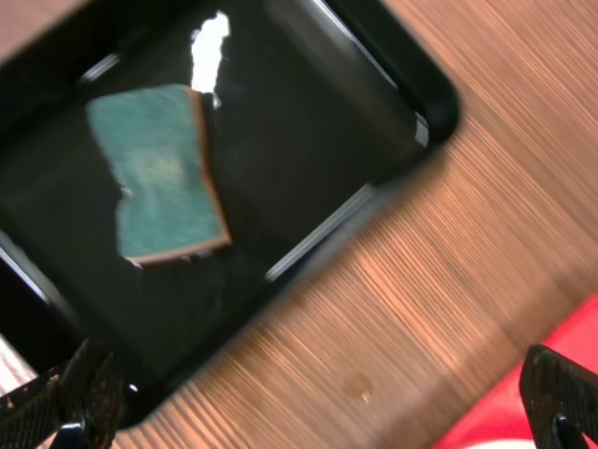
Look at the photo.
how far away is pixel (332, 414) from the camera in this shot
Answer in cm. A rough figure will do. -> approximately 25cm
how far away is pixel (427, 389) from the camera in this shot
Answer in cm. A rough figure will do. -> approximately 26cm
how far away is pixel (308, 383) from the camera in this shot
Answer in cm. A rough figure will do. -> approximately 26cm
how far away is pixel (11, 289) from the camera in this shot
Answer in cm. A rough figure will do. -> approximately 24cm
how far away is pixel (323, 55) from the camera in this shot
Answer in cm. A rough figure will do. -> approximately 27cm
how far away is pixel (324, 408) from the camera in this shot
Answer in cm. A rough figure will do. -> approximately 25cm
